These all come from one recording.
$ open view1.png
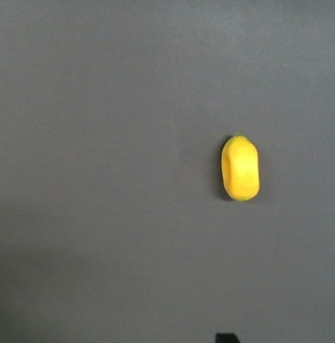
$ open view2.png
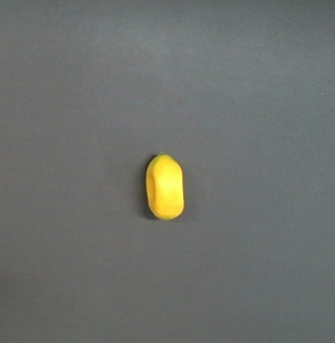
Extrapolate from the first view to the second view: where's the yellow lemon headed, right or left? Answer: left
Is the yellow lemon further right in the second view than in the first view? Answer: no
